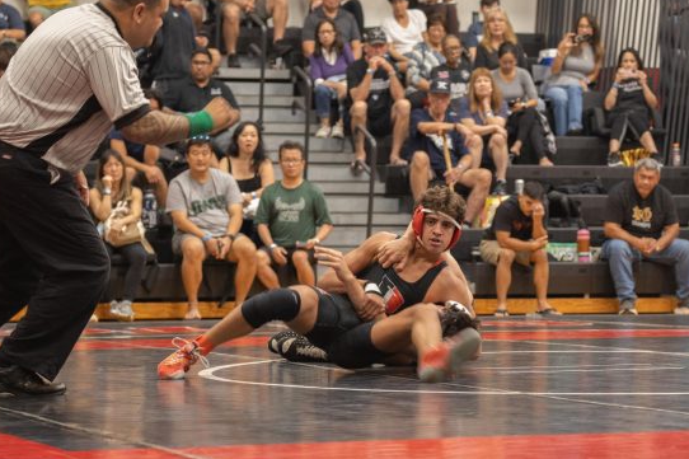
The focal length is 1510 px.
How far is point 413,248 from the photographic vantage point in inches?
269

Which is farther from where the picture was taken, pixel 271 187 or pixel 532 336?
pixel 271 187

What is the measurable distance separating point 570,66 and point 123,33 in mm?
11605

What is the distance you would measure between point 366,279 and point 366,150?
8119 mm

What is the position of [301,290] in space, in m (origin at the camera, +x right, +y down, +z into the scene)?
(-0.19, 0.27, 6.59)

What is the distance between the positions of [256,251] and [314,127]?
136 inches

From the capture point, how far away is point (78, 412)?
5194 mm

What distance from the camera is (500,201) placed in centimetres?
1383

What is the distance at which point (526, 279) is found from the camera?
1347 centimetres

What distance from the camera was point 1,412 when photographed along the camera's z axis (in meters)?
5.18

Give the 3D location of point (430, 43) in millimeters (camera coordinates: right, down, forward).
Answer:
(913, -1975, 16045)

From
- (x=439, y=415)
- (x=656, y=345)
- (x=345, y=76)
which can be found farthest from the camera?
(x=345, y=76)

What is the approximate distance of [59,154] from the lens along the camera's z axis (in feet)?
18.1

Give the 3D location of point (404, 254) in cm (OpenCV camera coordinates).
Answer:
(27, 11, 676)

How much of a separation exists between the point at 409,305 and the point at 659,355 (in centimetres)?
193

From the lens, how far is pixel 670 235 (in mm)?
13701

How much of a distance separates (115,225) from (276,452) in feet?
26.4

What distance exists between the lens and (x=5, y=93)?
18.2ft

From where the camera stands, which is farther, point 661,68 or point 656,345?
point 661,68

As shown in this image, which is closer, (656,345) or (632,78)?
(656,345)

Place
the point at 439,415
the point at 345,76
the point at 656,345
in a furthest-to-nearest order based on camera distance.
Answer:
the point at 345,76 → the point at 656,345 → the point at 439,415

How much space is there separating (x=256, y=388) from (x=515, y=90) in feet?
32.6

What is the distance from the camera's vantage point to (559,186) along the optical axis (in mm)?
14759
